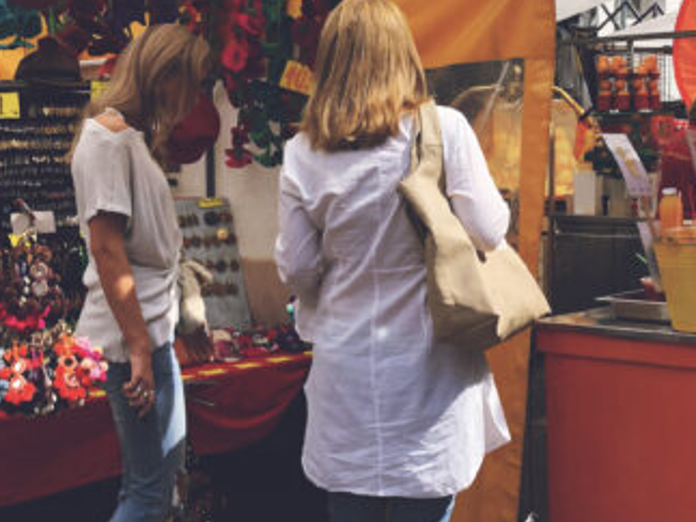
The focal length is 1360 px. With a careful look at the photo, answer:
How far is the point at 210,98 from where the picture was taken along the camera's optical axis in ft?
16.4

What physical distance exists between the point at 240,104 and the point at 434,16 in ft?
2.58

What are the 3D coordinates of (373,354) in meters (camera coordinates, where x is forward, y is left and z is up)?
(3.10, -0.06, -0.21)

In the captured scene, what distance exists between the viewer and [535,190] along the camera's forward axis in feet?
14.2

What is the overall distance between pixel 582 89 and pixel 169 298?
6233mm

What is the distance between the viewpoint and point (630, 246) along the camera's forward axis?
530 centimetres

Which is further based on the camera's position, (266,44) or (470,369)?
(266,44)

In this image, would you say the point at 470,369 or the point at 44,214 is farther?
the point at 44,214

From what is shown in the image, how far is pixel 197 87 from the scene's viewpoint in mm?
3583

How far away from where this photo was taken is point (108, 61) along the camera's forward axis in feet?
16.6

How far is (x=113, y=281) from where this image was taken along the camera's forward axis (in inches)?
136

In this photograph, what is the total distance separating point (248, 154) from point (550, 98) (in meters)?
1.40

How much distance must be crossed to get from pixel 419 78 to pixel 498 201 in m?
0.34

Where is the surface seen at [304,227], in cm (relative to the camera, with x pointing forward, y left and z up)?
(315, 10, 8)

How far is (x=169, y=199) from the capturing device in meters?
3.59

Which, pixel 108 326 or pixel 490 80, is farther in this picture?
pixel 490 80

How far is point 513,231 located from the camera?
4.36m

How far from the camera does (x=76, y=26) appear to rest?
174 inches

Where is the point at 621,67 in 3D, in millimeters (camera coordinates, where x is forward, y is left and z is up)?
(10829, -2219, 1568)

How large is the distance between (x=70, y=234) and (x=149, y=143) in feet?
3.99

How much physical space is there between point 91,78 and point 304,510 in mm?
1743
